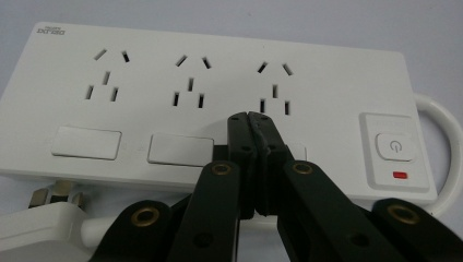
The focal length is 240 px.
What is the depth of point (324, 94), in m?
0.123
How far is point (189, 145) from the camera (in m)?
0.111
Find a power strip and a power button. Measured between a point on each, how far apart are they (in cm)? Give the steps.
Power strip: at (122, 96), depth ~ 11.8 cm
Power button: at (394, 144), depth ~ 11.2 cm
Gap across the image ~ 13.4 cm
Depth gap = 11.8 - 11.2 = 0.6 cm
Straight-line distance = sqrt(gap across the image**2 + depth gap**2) = sqrt(13.4**2 + 0.6**2) = 13.4 cm
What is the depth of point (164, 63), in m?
0.126
